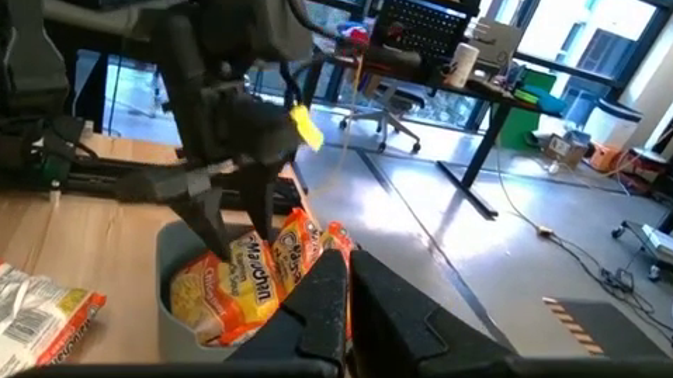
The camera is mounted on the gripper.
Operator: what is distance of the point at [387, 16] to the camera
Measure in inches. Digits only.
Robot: 81.5
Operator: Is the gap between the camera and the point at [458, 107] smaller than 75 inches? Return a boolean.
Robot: False
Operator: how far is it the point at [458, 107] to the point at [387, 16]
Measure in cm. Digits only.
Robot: 240.3
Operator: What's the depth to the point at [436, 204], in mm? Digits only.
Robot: 2993
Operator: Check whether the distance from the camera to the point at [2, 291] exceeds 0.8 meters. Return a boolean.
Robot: False
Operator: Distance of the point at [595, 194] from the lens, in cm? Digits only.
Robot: 415.6
